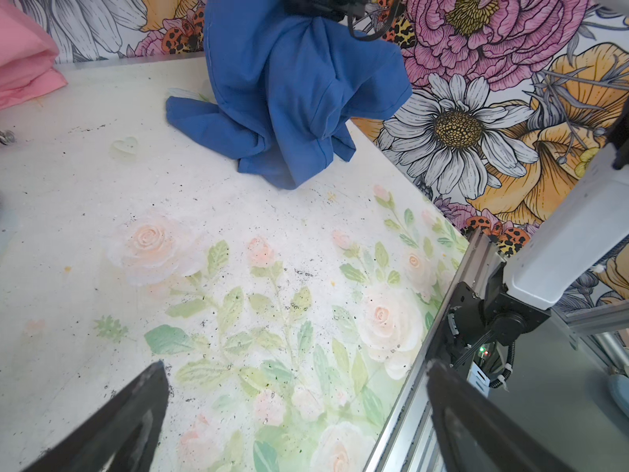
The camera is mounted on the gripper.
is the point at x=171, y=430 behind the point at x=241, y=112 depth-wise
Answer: nope
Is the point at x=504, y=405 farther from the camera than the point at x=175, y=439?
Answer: yep
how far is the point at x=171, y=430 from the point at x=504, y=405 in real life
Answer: Around 519 millimetres.
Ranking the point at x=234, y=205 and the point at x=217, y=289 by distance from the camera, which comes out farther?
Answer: Looks like the point at x=234, y=205.
